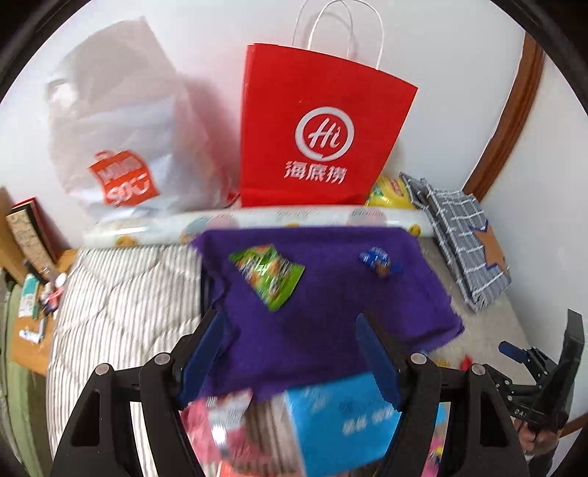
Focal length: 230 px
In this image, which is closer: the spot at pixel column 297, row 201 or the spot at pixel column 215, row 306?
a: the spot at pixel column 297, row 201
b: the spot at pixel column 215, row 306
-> b
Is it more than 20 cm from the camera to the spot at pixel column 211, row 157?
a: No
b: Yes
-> b
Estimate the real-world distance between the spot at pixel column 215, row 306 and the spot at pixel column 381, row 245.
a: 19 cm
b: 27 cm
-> b
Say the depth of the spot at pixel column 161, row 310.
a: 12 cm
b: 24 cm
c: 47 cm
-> b
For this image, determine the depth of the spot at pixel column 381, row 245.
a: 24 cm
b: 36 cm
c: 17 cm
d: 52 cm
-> b
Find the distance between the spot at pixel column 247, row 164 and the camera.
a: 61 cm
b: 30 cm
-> b
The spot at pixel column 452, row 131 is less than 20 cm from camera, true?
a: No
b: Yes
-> a
